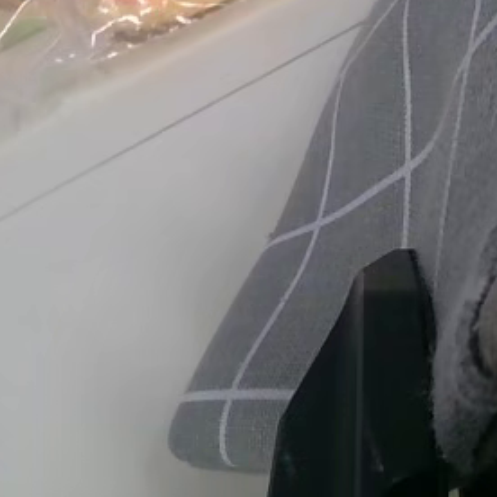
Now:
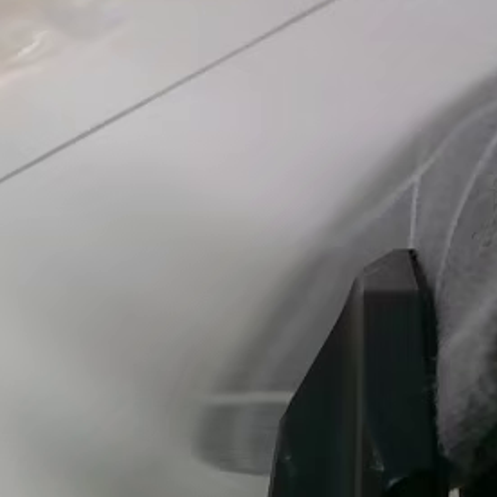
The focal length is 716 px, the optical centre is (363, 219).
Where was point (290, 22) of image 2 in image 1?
out of view
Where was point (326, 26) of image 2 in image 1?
out of view
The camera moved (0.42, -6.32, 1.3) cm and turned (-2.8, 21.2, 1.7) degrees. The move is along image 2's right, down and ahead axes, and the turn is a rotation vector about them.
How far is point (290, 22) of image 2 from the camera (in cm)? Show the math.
Same point in image 1: out of view, so can't triangulate
Depth by eye: about 28.0 cm
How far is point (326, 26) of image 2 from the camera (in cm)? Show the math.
Same point in image 1: out of view, so can't triangulate
Depth by eye: about 27.5 cm
